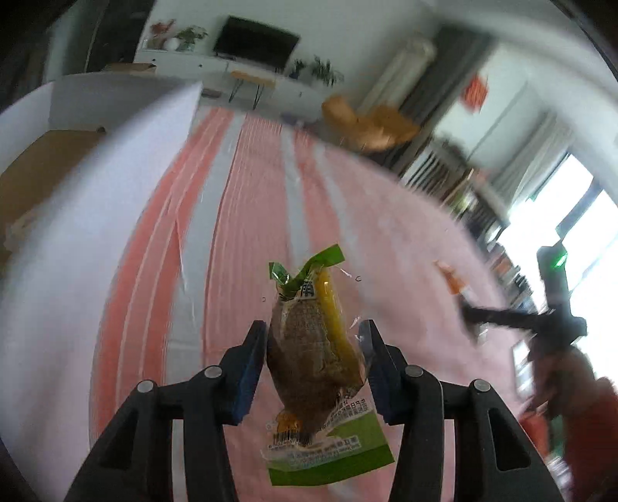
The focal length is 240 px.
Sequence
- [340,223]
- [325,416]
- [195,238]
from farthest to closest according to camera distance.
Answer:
[340,223] > [195,238] > [325,416]

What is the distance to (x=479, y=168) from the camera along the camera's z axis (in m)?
2.710

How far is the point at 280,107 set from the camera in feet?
7.577

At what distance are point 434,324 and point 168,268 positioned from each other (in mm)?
378

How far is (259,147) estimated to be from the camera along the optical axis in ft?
1.392

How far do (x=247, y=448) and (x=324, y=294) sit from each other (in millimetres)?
141

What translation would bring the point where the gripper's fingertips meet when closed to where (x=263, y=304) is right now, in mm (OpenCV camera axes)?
(-46, 2, 94)

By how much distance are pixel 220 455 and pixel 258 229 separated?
0.262 meters

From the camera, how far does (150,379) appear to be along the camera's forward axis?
0.434 ft

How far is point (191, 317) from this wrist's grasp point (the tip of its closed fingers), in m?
0.113

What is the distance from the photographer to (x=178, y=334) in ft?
0.544

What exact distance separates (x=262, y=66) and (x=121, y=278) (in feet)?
9.547

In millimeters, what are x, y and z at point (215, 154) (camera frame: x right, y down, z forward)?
(-158, -186, 341)

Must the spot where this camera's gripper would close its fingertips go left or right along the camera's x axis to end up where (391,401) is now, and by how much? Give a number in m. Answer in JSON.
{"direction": "right", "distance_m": 0.026}

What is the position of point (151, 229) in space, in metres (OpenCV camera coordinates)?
(-0.166, -0.039, 0.207)

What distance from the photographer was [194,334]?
0.173 meters

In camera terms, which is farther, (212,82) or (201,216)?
(212,82)

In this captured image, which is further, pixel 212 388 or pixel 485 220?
pixel 485 220

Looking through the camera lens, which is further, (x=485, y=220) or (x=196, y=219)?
(x=485, y=220)

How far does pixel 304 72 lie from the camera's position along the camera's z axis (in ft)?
7.222

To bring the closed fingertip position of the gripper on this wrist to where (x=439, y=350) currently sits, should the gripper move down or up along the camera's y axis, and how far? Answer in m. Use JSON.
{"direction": "down", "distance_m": 0.095}

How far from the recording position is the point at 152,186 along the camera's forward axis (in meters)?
0.225

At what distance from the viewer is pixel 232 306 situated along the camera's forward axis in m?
0.208

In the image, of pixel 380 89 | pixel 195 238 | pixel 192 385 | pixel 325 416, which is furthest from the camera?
pixel 380 89

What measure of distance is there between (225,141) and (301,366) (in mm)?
430

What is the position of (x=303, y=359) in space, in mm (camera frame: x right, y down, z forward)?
(-3, 39, 94)

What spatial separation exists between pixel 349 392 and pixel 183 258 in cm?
19.5
